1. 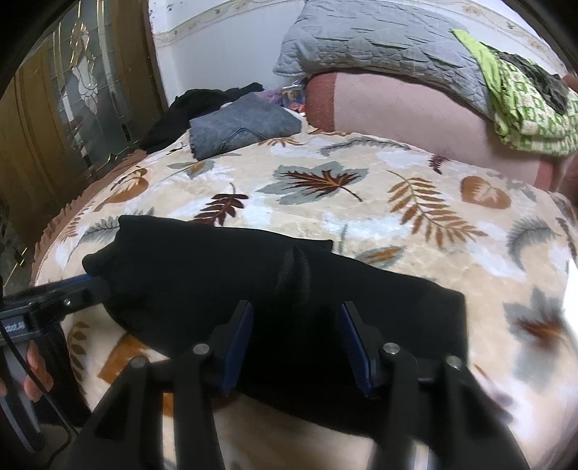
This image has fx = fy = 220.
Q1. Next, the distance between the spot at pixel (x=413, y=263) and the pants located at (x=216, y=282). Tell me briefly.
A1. About 7.6 inches apart.

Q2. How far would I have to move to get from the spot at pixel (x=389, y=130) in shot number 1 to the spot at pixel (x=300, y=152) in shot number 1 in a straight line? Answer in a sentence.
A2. The distance is about 10.3 inches.

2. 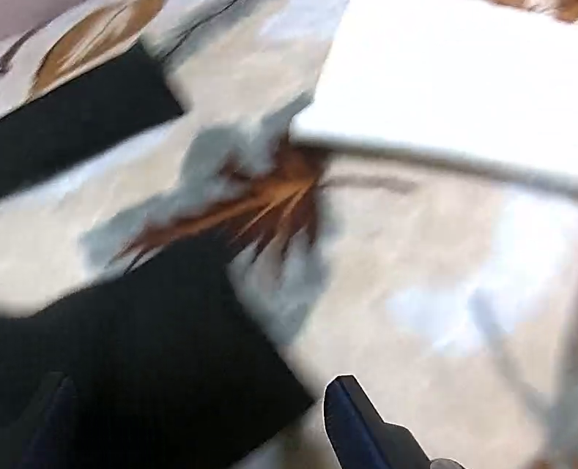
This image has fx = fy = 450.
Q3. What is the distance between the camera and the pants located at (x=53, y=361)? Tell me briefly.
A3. Depth: 6.6 inches.

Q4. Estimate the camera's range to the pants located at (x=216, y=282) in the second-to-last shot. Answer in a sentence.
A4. I'd say 6.9 inches.

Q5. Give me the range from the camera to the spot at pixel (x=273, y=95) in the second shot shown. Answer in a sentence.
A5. It's roughly 10.2 inches from the lens.

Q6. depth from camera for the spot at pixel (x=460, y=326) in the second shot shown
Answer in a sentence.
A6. The spot at pixel (x=460, y=326) in the second shot shown sits about 6.4 inches away.

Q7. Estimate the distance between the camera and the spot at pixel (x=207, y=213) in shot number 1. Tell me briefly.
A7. 11.5 inches or so.

